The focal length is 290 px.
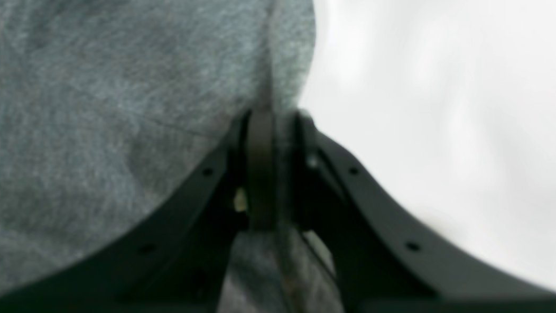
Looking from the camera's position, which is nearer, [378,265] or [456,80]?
[378,265]

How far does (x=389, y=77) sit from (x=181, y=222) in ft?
0.381

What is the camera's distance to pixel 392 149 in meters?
0.141

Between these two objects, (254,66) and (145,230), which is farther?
(254,66)

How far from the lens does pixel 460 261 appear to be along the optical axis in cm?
5.5

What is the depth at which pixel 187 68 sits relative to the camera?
0.122 metres

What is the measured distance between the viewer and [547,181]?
0.439ft

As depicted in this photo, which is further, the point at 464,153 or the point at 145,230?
the point at 464,153

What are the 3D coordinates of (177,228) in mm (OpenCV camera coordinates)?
(-22, 16, 64)

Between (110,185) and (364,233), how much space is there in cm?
11.2

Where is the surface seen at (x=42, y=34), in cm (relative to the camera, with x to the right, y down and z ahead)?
(-10.2, -5.3, 12.4)

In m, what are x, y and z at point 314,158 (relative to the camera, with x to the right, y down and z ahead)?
(0.011, 0.000, 0.088)

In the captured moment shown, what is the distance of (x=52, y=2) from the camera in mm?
122

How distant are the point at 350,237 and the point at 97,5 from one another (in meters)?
0.138

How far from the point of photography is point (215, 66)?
121 millimetres

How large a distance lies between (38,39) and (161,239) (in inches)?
4.82

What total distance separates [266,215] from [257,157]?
0.065ft

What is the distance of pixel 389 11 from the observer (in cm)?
13.3

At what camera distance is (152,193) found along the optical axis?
129 millimetres

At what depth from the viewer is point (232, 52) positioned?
4.73 inches

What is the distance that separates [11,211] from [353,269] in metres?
0.151
